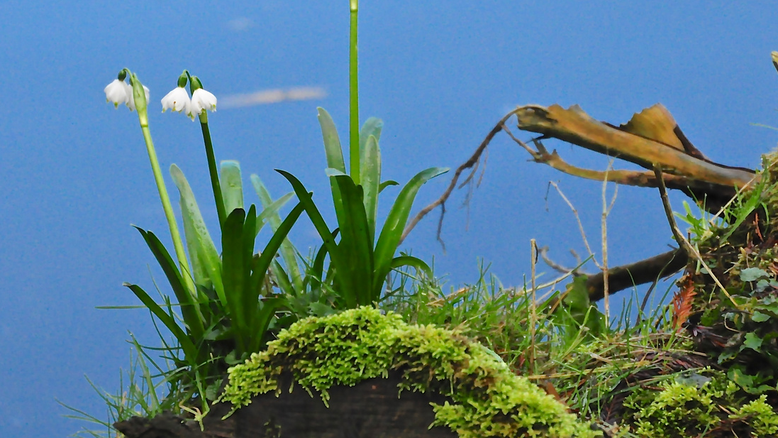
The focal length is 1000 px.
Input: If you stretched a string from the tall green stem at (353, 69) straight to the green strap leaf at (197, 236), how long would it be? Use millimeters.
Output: 160mm
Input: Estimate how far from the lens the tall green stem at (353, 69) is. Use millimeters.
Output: 691mm
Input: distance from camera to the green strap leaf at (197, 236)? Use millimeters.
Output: 704mm
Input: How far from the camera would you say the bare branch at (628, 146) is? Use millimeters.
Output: 858mm
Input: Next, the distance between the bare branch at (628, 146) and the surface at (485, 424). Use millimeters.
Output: 414mm
